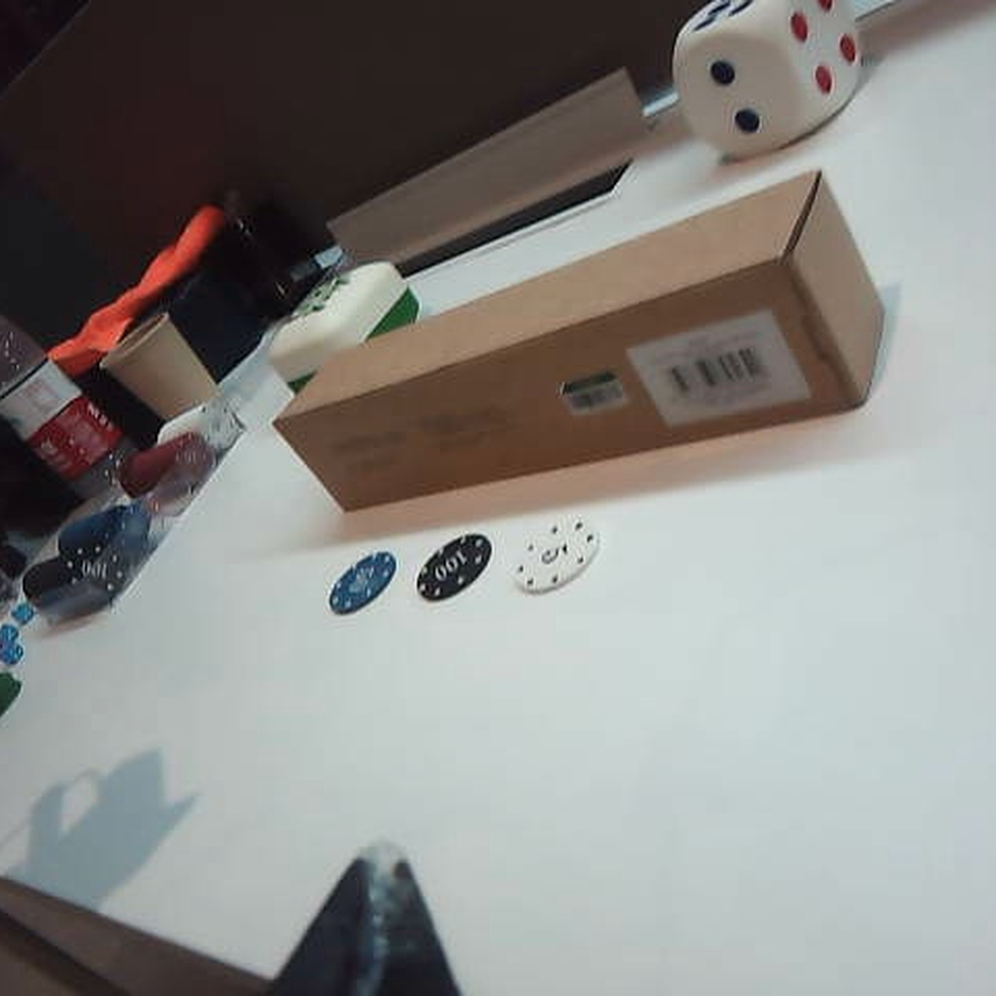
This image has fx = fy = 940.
Operator: Teleop check — nudging the hand 500 mm forward, would it still be short of the black chip? Return a boolean.
Robot: false
Operator: Along the approach direction, how far must the gripper still advance to reach the box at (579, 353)? (Unit: mm) Number only.
Robot: 293
Operator: so is the box left of the tool tip or what
Return a boolean.
Robot: false
